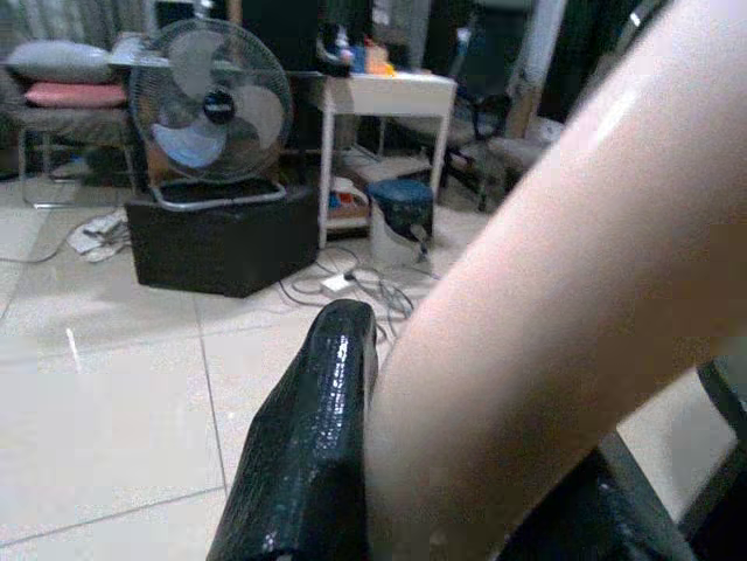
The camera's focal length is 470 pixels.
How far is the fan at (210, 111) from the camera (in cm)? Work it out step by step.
True size ≈ 39.8 cm
Opposite edges: (134, 120), (291, 103)
Size in the image = sqrt((291 - 134)^2 + (120 - 103)^2) = 158 px
Distance from the camera = focal length * true size / size in the image = 470 * 39.8 / 158 = 118.4 cm
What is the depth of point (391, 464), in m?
0.06
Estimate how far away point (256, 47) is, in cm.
119.7
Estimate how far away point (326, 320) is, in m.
0.08
